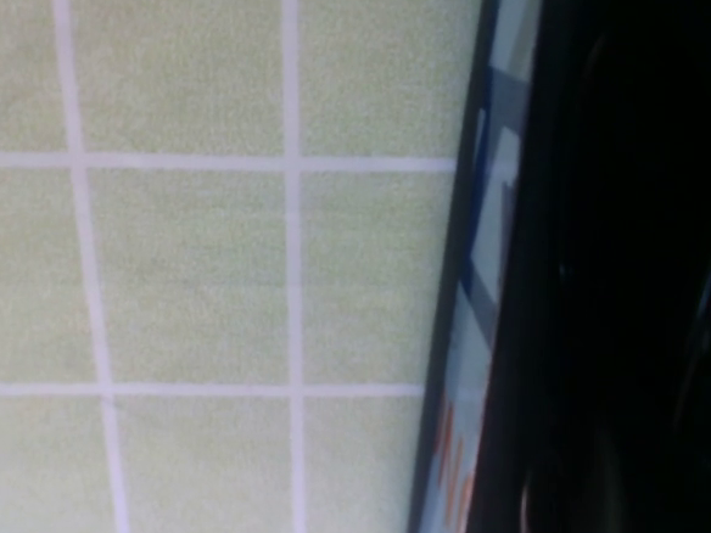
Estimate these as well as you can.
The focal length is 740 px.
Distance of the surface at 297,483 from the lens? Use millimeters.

164 mm

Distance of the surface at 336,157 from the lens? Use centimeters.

13.9 cm

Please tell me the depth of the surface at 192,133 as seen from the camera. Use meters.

0.137 m

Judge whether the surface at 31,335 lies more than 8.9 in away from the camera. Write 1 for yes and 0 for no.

0

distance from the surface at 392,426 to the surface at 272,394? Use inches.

1.1 in

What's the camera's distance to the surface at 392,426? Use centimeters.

15.8 cm

